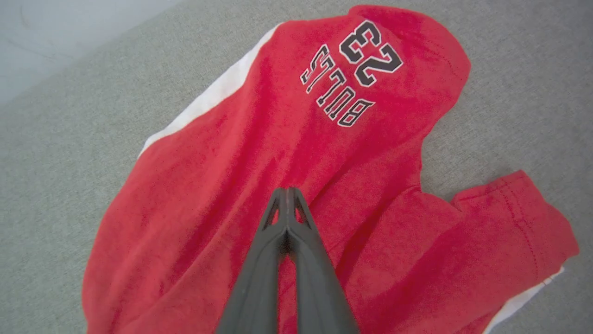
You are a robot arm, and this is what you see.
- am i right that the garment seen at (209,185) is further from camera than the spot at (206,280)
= Yes
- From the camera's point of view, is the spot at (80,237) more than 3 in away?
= Yes
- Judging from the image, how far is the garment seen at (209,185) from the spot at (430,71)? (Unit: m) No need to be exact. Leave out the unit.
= 0.16
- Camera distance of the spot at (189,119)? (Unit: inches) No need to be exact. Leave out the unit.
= 7
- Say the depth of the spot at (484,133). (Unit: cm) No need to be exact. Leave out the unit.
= 16
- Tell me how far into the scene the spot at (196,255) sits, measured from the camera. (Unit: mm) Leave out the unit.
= 131
